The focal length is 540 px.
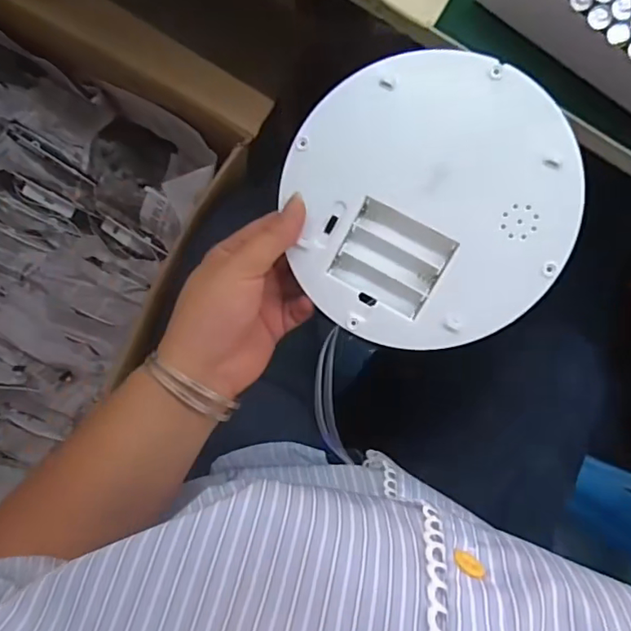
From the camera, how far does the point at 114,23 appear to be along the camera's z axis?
45.6 cm

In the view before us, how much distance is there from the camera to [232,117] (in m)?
0.47

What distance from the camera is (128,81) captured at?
480mm

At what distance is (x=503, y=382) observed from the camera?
1.667 ft

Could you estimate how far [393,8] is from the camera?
0.34 m

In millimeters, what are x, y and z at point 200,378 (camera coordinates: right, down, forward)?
(-62, 34, 279)

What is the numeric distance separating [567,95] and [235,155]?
251 millimetres

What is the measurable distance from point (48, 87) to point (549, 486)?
2.133 ft

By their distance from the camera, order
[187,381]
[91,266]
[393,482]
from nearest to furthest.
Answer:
[187,381], [393,482], [91,266]

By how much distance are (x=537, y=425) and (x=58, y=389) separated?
0.51 meters

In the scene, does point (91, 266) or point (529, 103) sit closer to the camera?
point (529, 103)

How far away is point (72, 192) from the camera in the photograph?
628 millimetres

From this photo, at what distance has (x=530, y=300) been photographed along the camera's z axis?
28.9 cm

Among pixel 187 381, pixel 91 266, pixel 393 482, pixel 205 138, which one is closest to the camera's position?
pixel 187 381

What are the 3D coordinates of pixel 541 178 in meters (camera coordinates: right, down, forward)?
(0.112, -0.067, 0.285)

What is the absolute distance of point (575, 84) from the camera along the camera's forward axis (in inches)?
14.10

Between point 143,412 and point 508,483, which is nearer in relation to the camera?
point 143,412

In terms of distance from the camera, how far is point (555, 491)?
1.675 ft

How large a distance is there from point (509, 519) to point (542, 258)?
0.31 metres

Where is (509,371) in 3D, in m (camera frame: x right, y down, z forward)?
(0.176, 0.053, 0.508)

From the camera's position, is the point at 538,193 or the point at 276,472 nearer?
the point at 538,193

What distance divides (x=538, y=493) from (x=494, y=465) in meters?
0.05

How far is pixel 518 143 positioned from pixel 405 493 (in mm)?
197
